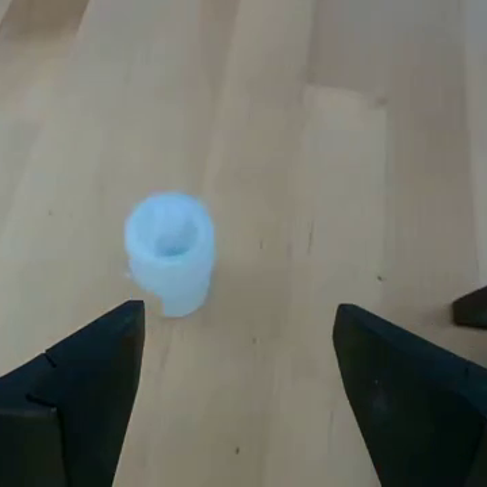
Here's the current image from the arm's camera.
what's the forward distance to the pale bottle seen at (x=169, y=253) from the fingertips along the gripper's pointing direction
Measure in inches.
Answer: 2.1
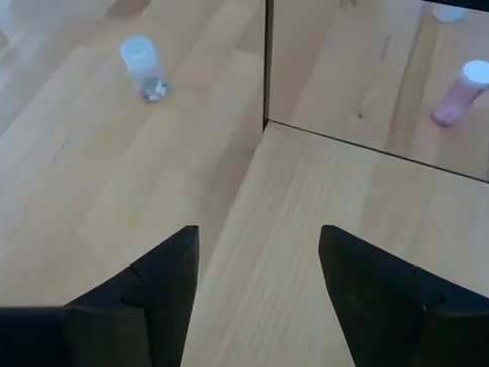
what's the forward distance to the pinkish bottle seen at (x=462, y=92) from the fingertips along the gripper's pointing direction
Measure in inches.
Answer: 8.1
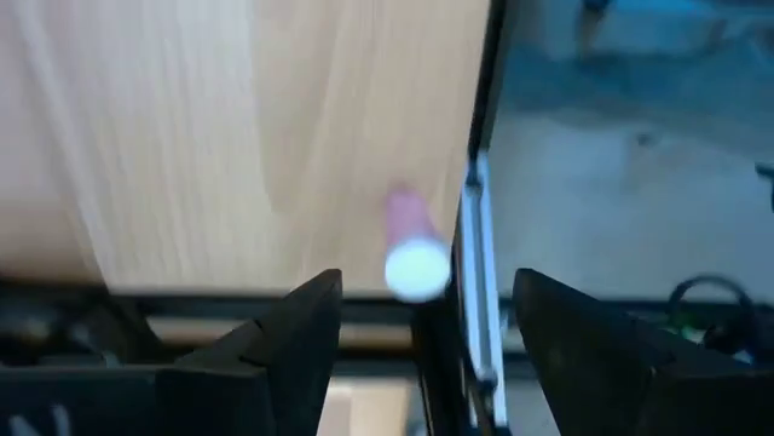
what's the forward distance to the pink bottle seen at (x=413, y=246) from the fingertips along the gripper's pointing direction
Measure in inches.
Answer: 1.7
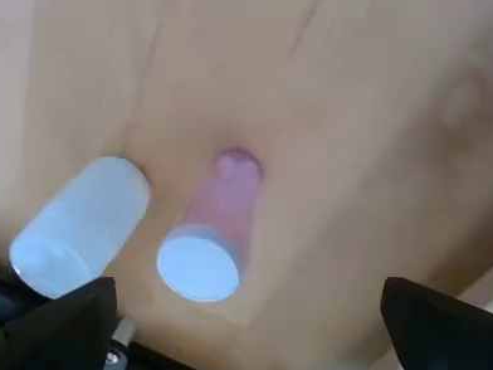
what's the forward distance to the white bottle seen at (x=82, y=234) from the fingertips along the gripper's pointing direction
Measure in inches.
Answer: 1.6
